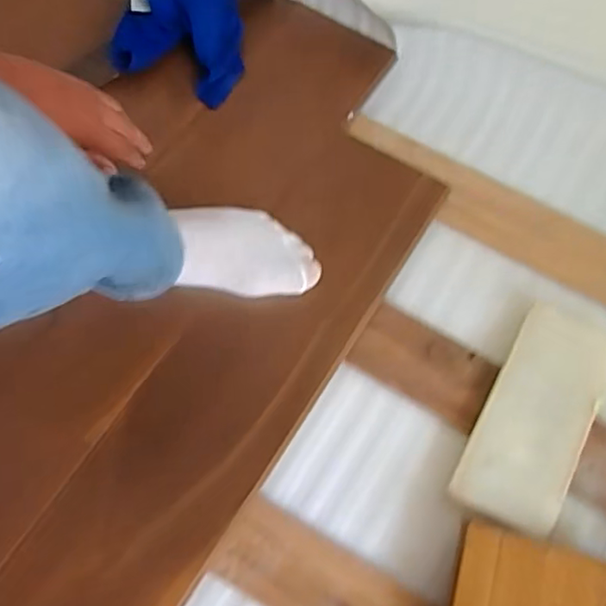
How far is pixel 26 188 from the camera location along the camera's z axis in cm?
24.4

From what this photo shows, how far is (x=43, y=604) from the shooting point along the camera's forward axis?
500mm

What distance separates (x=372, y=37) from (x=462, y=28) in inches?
5.13

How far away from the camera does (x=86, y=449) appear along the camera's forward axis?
0.561m

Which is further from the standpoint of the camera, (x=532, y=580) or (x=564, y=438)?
(x=564, y=438)

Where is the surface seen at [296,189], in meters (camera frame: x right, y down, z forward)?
(-0.006, -0.127, 0.682)

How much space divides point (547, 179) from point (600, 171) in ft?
0.195

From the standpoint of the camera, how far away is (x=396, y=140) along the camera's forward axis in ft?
2.400

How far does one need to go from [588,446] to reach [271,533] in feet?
1.065

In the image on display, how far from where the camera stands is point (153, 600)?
49.6 centimetres

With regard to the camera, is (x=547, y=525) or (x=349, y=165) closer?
(x=547, y=525)

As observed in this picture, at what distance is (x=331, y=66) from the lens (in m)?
0.769

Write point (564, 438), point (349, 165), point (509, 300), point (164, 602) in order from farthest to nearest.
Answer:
point (349, 165)
point (509, 300)
point (564, 438)
point (164, 602)

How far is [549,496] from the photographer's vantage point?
53.7cm

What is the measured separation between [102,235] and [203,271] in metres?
0.270

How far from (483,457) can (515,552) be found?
9.1 centimetres

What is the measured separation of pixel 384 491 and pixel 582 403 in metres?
0.220

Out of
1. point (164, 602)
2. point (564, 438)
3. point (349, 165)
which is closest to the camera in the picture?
point (164, 602)

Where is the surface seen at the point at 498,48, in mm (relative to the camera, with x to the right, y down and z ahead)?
(229, -294, 706)

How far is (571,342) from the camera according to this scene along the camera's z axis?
608 mm

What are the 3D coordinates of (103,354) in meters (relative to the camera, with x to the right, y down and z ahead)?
(-0.203, 0.055, 0.609)

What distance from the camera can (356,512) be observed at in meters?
0.556

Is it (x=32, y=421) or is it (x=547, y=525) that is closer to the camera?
(x=547, y=525)
